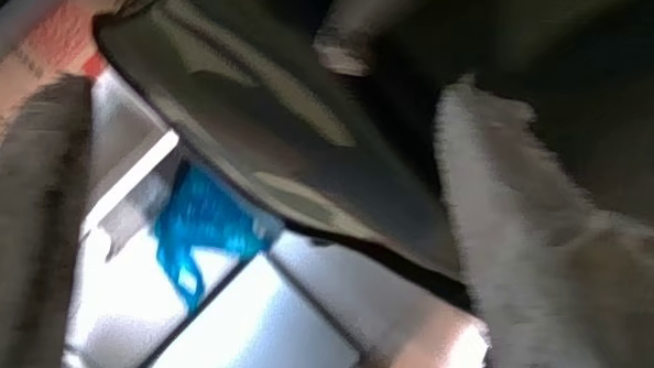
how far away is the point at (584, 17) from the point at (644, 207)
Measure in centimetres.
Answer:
Approximately 6 cm
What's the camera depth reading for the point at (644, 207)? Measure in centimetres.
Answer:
Approximately 23 cm
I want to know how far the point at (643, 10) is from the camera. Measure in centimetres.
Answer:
Approximately 22 cm
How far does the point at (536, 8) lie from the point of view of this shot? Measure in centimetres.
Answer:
Approximately 22 cm
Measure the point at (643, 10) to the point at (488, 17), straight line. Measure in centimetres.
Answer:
Approximately 4 cm
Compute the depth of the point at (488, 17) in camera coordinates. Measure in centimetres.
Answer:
Approximately 22 cm
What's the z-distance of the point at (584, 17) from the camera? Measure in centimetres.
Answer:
Approximately 22 cm
